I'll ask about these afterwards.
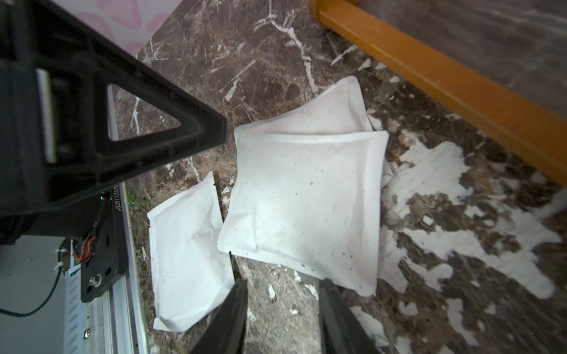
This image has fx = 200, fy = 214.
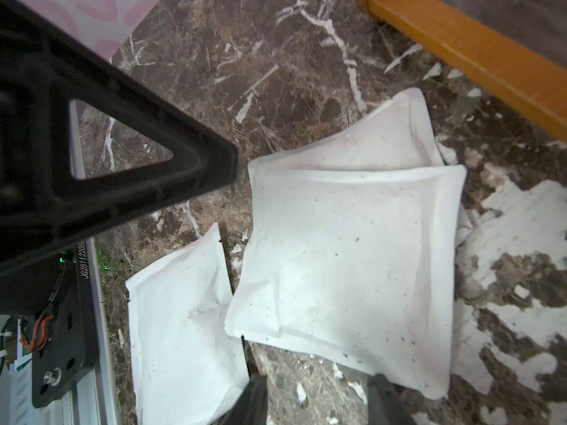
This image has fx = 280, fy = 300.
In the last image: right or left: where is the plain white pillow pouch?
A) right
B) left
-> B
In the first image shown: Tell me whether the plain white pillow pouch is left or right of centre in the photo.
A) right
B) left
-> B
